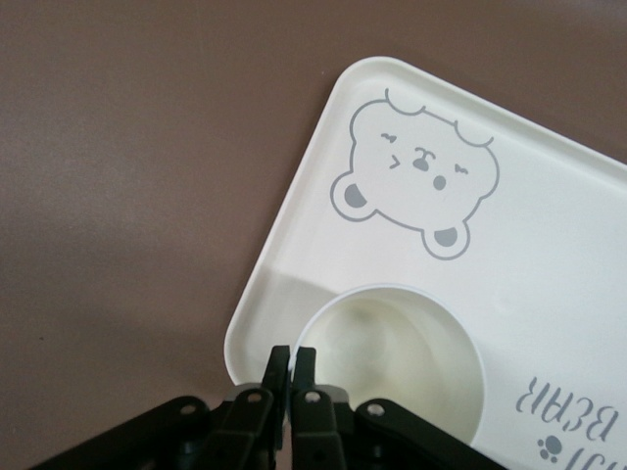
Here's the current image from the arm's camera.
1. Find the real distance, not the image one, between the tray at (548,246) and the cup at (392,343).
Approx. 126 millimeters.
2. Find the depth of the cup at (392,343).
Approx. 210 millimeters.
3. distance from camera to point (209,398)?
Approx. 215 millimeters.
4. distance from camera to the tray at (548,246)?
Approx. 245 millimeters.
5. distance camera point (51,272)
Approx. 215 millimeters.
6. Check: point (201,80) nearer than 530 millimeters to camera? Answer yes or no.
Yes.
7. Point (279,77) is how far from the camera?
Approx. 242 millimeters.
